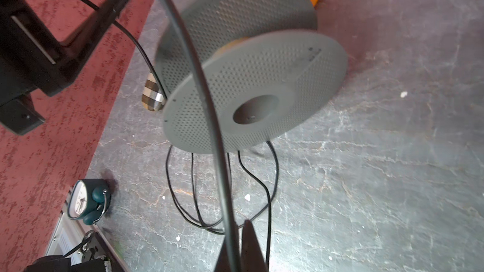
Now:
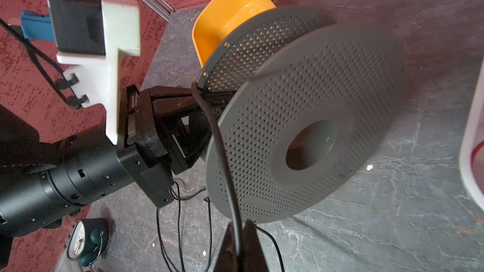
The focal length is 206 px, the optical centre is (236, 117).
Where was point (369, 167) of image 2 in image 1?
[403, 94]
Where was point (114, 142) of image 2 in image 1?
moved
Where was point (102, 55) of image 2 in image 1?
moved
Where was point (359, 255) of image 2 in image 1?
[393, 178]
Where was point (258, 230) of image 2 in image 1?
[281, 168]
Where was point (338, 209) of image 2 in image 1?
[369, 138]
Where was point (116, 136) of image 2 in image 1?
moved
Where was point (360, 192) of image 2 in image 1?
[393, 119]
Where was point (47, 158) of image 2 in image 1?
moved
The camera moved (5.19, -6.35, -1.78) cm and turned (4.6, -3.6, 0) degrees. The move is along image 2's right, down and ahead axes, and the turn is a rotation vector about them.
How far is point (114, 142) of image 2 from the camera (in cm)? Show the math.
Same point in image 1: it moved, so can't triangulate
Depth by eye ≈ 15.3 cm
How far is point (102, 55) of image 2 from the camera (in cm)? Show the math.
Same point in image 1: it moved, so can't triangulate
Depth by eye ≈ 12.9 cm
